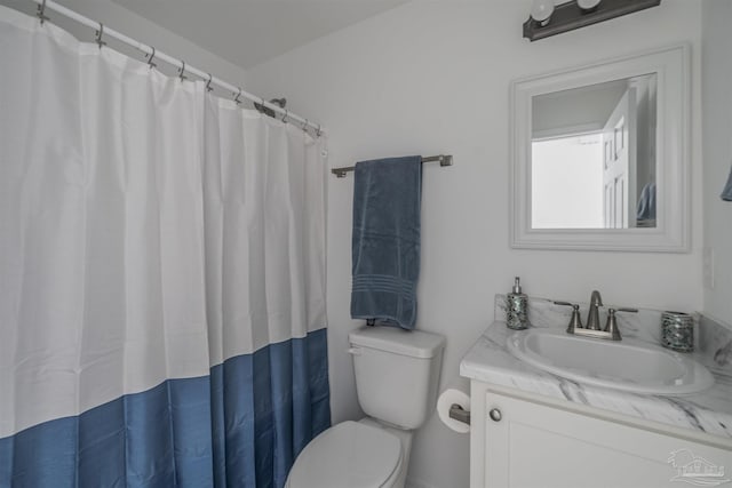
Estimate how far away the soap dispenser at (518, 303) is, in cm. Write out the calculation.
Opposite edges: (516, 276), (517, 330)
Actual span ~ 20.2 cm
Span in pixels = sqrt((517 - 516)**2 + (330 - 276)**2) = 54 px
Focal length ~ 310 px
Distance = focal length * actual span / span in pixels = 310 * 20.2 / 54 = 116.0 cm
